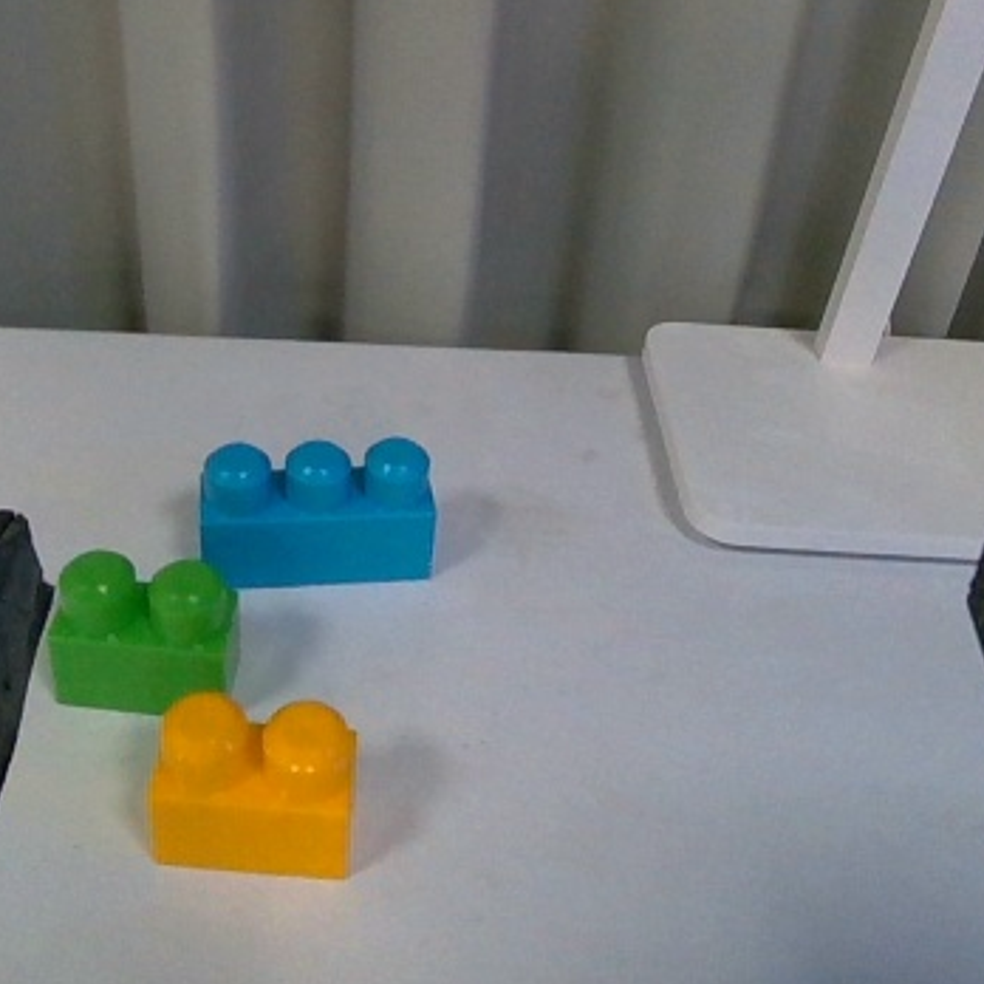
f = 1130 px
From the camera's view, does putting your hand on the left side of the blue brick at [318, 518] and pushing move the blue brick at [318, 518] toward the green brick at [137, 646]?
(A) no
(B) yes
A
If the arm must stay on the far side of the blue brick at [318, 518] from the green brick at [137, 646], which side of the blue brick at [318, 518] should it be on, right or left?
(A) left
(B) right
B
